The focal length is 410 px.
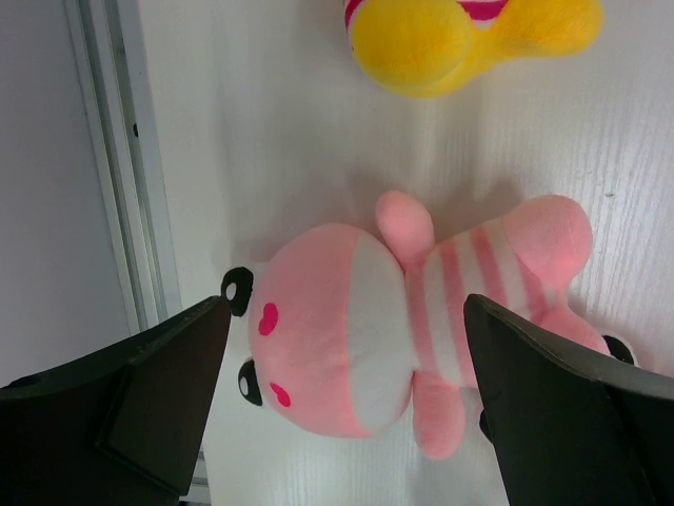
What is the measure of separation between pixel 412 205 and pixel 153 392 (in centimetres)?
15.4

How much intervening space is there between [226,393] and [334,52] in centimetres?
24.4

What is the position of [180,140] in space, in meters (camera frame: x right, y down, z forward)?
(-0.100, -0.070, 0.253)

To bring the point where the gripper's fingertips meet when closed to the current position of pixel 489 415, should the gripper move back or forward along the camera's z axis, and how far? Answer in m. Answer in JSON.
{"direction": "back", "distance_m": 0.025}

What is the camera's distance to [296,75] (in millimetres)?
231

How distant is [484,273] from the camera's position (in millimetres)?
198

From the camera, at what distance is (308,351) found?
192mm

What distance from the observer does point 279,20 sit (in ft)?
0.731

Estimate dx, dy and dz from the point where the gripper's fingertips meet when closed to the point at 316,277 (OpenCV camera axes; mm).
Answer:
(-13, -8, 48)

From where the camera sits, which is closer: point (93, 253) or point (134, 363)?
point (134, 363)

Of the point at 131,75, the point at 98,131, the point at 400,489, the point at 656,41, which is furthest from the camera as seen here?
the point at 400,489

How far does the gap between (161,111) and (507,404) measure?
242mm

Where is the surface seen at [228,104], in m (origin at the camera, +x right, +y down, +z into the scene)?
(-0.067, -0.087, 0.240)

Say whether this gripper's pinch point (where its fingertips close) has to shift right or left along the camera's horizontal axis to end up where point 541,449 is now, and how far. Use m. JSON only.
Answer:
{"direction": "right", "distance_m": 0.043}

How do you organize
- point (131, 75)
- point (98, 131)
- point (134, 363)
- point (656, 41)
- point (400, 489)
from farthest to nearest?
point (400, 489) → point (98, 131) → point (131, 75) → point (656, 41) → point (134, 363)

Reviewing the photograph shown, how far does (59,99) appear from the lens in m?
0.274

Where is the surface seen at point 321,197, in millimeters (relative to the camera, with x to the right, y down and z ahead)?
(-13, -34, 250)

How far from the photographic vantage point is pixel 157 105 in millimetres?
246

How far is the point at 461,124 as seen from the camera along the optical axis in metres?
0.227

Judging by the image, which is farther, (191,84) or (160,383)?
(191,84)

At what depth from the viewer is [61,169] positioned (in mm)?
281

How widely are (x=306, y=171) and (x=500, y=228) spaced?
11.5 cm

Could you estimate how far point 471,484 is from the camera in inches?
11.95

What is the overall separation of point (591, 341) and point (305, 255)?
0.453 ft

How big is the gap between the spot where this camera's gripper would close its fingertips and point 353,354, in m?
0.049

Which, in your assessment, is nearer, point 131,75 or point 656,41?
point 656,41

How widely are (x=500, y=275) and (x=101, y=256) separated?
0.961 ft
